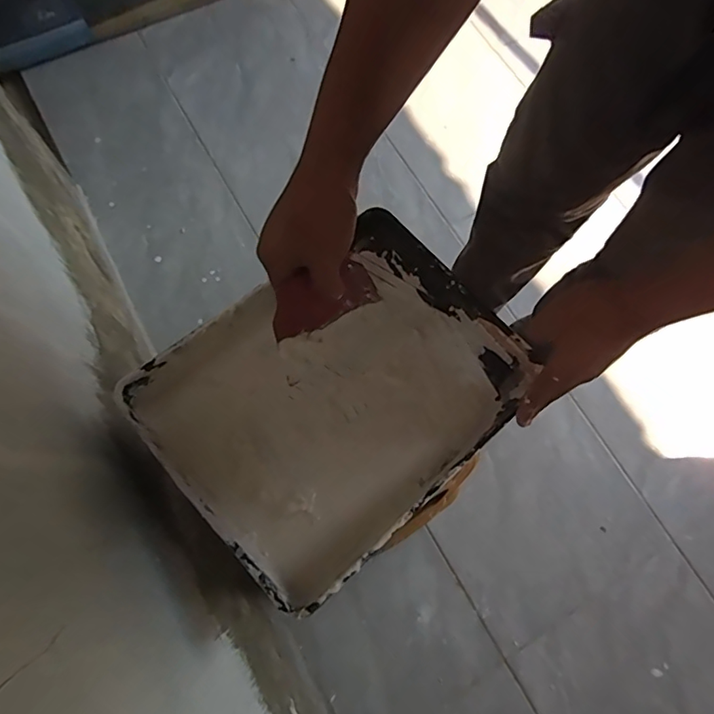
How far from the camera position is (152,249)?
1096mm

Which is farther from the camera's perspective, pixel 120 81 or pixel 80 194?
pixel 120 81

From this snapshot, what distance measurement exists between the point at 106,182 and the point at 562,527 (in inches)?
47.40

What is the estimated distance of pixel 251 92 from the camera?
1.231m

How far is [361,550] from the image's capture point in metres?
0.487

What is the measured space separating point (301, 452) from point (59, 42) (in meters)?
1.226

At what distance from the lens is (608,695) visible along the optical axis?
2.801 feet

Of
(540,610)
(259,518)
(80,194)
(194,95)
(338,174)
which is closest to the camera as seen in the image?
(338,174)

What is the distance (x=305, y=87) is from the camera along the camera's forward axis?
4.082ft

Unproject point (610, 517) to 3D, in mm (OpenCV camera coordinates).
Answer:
(485, 307, 949)

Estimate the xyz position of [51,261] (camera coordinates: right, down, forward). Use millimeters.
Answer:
(-386, -120, 646)

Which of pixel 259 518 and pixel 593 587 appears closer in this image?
pixel 259 518

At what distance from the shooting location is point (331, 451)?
0.518 metres

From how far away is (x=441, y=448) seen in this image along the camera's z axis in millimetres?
522

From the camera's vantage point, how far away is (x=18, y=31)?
1.103 m

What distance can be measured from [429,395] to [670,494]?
0.728 meters

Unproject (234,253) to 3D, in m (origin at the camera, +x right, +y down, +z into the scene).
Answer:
(-0.264, -0.221, 1.097)

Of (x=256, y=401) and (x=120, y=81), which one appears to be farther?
(x=120, y=81)

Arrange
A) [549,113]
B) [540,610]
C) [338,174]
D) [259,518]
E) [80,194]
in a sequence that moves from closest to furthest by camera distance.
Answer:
[338,174] → [259,518] → [549,113] → [540,610] → [80,194]

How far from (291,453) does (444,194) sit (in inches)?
36.31

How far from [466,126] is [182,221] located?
27.27 inches

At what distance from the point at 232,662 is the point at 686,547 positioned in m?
0.857

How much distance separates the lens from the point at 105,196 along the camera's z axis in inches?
44.63
